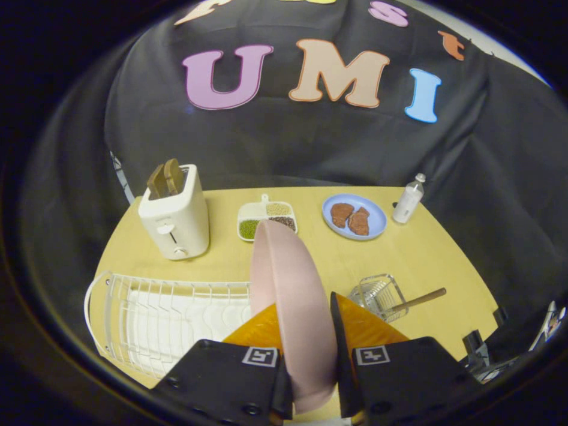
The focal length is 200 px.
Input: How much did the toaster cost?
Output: The photo can't show that.
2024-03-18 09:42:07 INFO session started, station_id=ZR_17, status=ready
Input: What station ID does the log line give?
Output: ZR_17
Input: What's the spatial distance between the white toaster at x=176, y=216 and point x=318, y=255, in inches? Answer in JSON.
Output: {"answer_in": 13.1}
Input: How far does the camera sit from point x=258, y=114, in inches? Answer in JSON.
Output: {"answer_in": 23.6}
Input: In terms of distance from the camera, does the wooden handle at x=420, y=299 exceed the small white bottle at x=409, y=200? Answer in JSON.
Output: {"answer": false}
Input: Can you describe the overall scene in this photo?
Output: A gripper holds a pink, rounded dish over a light yellow table set with kitchen items, including a toaster, a wire dish rack, a divided dish and a plate of brown food. Behind the table hangs a dark cloth with colorful letters on it.
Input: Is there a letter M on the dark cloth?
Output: Yes, there is.
